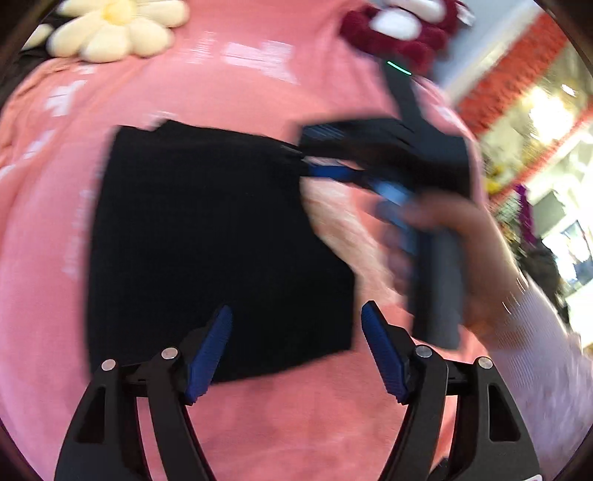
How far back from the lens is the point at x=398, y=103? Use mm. 108 millimetres
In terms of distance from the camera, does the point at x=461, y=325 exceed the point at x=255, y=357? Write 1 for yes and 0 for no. 0
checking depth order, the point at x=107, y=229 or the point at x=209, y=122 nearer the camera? the point at x=107, y=229
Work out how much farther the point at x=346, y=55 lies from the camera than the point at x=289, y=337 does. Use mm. 454 millimetres
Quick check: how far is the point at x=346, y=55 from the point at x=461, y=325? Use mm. 922 millimetres
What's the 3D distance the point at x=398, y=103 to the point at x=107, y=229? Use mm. 224 millimetres
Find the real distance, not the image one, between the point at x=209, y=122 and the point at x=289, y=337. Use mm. 284 millimetres
